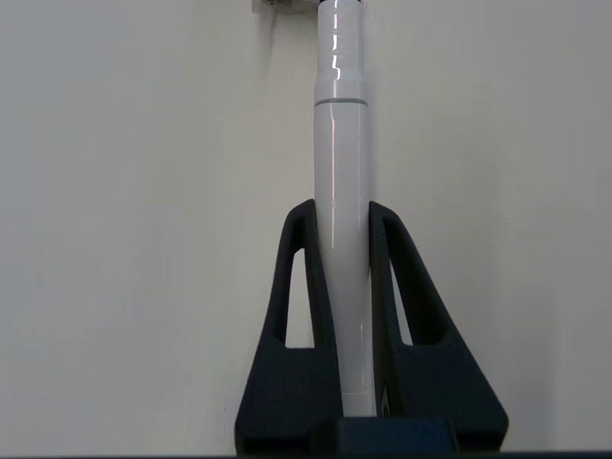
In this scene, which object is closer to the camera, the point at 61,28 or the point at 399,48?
the point at 399,48

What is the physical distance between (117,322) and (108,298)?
0.01 metres

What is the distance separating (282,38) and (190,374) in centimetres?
15.3

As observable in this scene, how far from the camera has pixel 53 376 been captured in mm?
175

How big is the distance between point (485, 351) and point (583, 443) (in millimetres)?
45

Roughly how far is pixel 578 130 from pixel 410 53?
0.257ft

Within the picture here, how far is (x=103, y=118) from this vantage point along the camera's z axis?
197 mm

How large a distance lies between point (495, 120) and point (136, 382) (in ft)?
0.61

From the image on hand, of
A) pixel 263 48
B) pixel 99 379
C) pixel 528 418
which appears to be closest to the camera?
pixel 528 418

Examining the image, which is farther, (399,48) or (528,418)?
(399,48)

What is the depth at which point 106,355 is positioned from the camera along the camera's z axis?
17.4 cm

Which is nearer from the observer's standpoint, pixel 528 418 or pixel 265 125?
pixel 528 418

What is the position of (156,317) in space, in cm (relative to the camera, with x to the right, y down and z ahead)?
(-6.2, 3.7, 17.4)

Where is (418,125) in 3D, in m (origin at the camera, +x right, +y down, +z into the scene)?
(0.049, -0.045, 0.180)

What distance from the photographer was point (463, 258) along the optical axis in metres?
0.16

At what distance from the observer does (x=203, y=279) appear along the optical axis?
0.573 ft

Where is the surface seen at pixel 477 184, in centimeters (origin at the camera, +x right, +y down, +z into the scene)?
(7.0, -1.8, 17.0)

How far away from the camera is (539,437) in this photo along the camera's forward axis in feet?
0.48

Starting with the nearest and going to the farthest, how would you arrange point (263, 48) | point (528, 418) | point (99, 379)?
point (528, 418) → point (99, 379) → point (263, 48)

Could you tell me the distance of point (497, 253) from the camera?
163 millimetres

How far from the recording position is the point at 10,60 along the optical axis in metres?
0.21

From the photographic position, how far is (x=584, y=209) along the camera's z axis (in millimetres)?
162

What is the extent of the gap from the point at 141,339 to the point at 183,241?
4.4 centimetres
